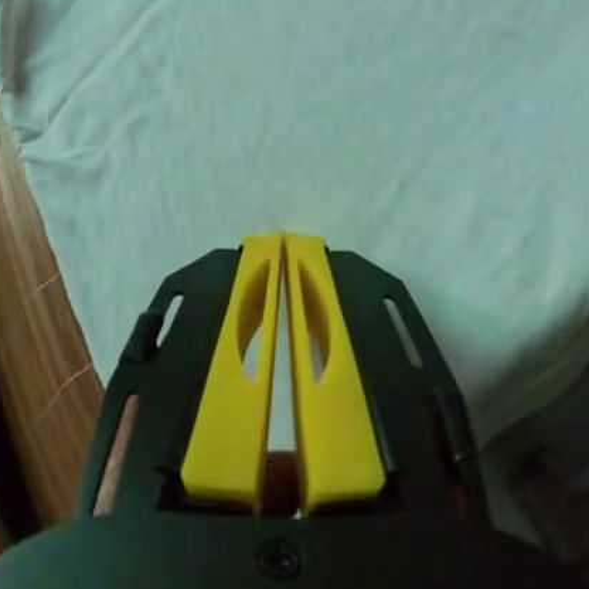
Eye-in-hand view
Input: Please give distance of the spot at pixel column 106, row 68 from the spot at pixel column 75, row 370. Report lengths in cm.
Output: ~27.3 centimetres
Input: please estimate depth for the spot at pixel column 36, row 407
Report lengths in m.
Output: ~0.317 metres
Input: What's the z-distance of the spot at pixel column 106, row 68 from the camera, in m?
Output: ~0.309 metres
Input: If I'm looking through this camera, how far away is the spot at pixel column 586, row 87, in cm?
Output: ~15.9 centimetres
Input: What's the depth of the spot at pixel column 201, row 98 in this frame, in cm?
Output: ~25.9 centimetres
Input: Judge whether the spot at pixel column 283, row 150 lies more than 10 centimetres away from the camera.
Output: yes
